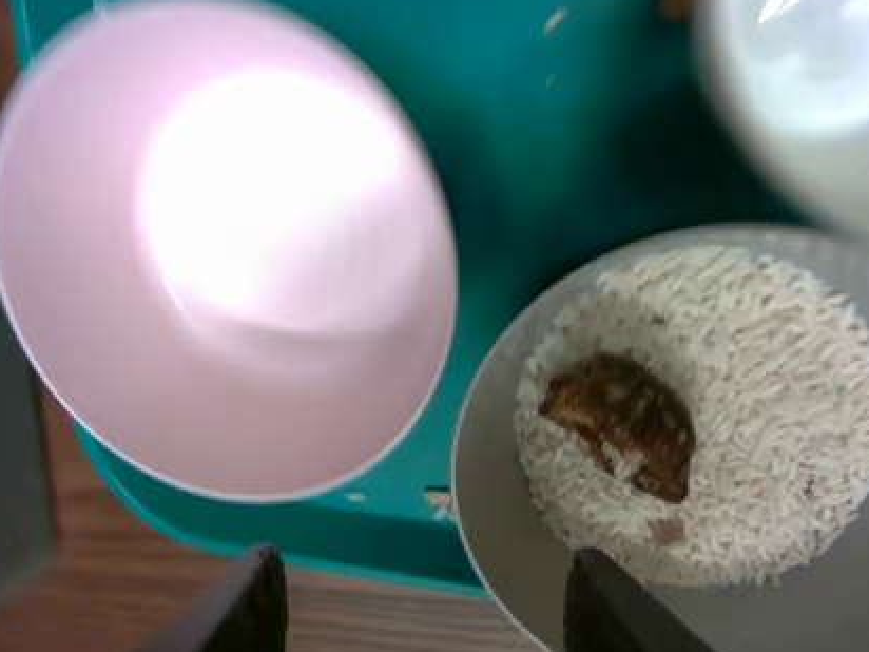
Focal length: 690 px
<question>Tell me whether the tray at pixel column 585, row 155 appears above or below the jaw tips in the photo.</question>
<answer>above</answer>
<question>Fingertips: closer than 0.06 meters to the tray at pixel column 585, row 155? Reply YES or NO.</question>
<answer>NO</answer>
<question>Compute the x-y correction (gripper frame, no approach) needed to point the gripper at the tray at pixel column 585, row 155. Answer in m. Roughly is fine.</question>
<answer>0.04 right, 0.04 up</answer>
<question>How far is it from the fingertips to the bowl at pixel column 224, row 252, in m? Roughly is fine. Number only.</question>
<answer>0.14</answer>
